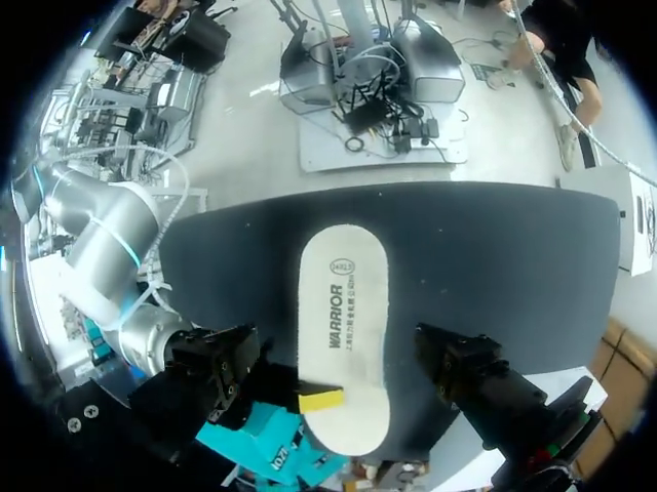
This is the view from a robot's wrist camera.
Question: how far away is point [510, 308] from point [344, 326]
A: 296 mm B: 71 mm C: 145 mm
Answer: A: 296 mm

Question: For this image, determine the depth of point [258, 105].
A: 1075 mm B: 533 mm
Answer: A: 1075 mm

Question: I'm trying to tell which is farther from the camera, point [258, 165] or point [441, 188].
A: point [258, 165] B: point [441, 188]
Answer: A: point [258, 165]

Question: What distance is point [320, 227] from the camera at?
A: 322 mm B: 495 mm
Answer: A: 322 mm

